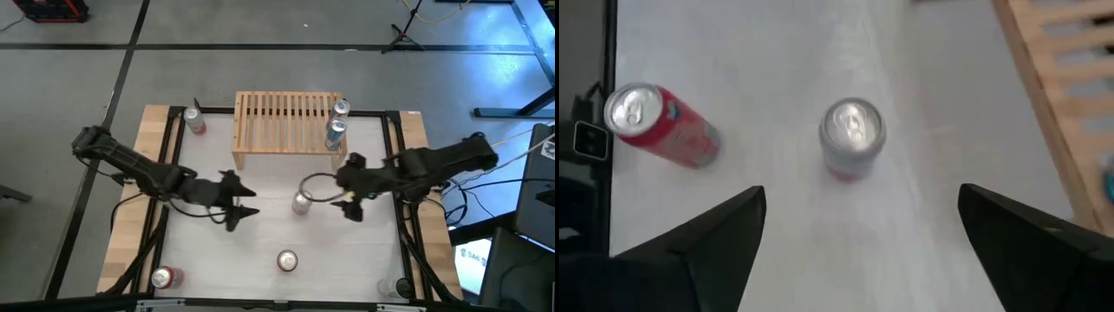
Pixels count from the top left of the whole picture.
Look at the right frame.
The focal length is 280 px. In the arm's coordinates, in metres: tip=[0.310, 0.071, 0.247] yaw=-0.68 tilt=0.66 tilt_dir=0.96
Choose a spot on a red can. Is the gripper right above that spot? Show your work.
Red can: pixel (659, 124)
Going straight down, the gripper lands at: (855, 231)
Error right in the image: about -0.182 m
Error up in the image: about 0.090 m
Image right, in the arm's axes = (cos(yaw), sin(yaw)) = (cos(-0.68), sin(-0.68)) = (0.778, -0.629)
Image up, in the arm's axes = (-sin(yaw), cos(yaw)) = (0.629, 0.778)
Move = error right * image right + error up * image up = -0.182 * (0.778, -0.629) + 0.090 * (0.629, 0.778) = (-0.085, 0.184) m
Target = tip + move = (0.310, 0.071) + (-0.085, 0.184) = (0.225, 0.255) m
Distance to move = sqrt((-0.085)^2 + 0.184^2) = 0.203 m
Lined up (within 0.02 m)? 0.203 >= 0.02, so no
